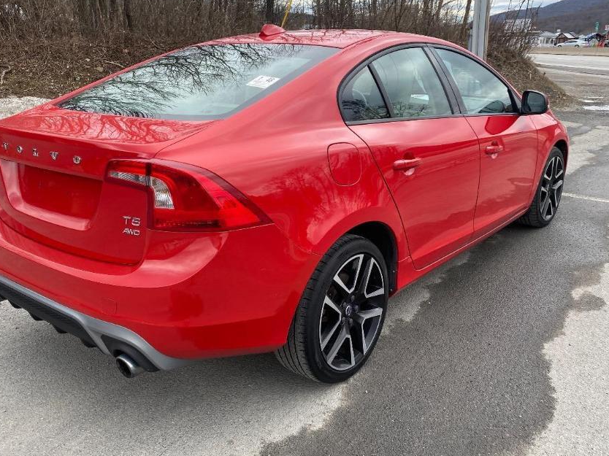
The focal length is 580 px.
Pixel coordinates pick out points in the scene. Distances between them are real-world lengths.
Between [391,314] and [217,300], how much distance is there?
1687 mm

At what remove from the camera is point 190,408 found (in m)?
2.58

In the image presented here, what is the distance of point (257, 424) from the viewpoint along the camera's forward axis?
2496mm

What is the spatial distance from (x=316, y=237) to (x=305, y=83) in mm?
734

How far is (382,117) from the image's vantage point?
2903mm

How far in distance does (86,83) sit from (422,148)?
26.4ft

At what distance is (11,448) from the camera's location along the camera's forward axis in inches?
89.3

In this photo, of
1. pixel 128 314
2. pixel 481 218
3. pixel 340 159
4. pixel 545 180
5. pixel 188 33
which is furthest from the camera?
pixel 188 33

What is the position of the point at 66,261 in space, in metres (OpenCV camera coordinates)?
(-0.94, 0.13, 2.26)

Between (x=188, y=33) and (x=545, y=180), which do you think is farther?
(x=188, y=33)

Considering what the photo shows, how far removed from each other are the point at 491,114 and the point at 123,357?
2.83 m

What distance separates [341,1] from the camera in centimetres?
1531

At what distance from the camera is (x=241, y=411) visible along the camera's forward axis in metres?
2.58

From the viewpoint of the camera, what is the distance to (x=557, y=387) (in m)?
2.80

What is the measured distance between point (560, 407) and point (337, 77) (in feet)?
5.96

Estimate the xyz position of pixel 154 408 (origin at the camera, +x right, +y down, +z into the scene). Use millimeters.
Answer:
(-676, 812, 2575)

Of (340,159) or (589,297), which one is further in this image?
(589,297)

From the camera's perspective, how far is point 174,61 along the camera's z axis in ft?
10.3

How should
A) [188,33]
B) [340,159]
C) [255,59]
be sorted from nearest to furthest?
[340,159] → [255,59] → [188,33]

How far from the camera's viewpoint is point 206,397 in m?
2.66

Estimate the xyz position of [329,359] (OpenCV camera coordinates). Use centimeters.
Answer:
(11, 60, 266)

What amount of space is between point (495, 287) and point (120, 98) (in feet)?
8.78
